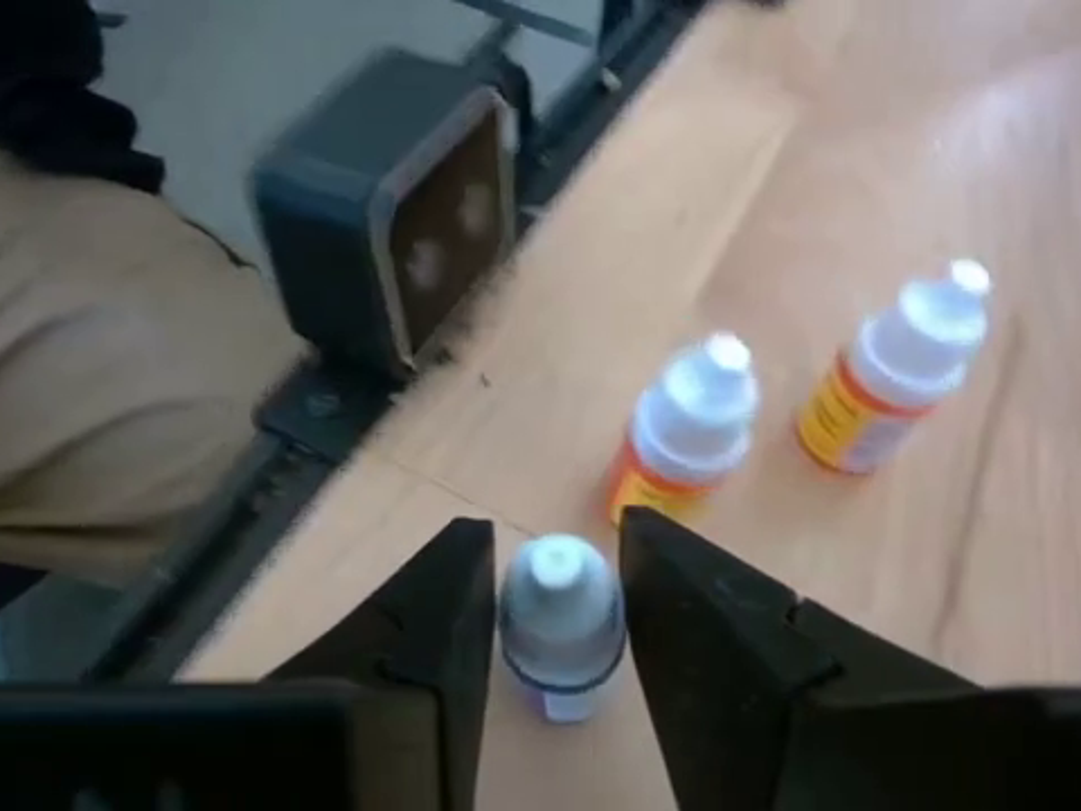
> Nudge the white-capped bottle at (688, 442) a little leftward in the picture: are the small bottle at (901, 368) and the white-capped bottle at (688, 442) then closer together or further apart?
Further apart
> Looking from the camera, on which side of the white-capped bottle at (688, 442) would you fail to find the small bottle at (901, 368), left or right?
Left
